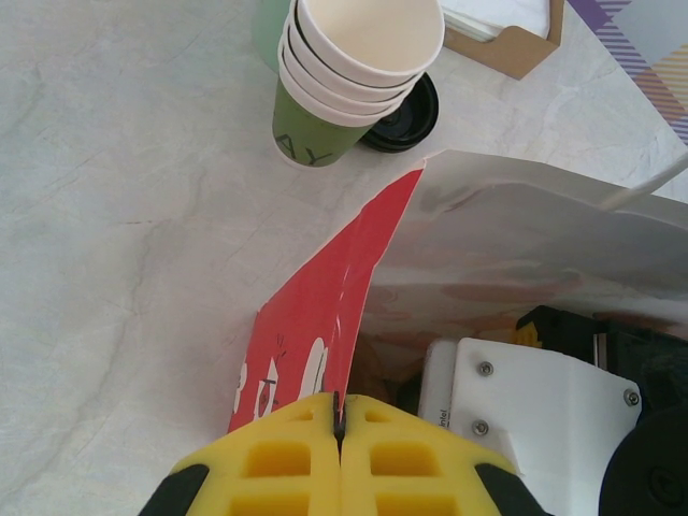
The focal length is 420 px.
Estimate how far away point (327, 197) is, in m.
0.37
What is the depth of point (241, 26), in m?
0.38
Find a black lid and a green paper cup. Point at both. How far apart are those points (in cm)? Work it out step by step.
Black lid: pixel (402, 129), depth: about 39.0 cm
Green paper cup: pixel (314, 133), depth: about 30.0 cm
Gap across the image: about 8.2 cm
Depth gap = 39.0 - 30.0 = 9.0 cm
Total distance = sqrt(gap across the image^2 + depth gap^2) = sqrt(8.2^2 + 9.0^2) = 12.2 cm
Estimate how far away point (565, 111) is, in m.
0.50
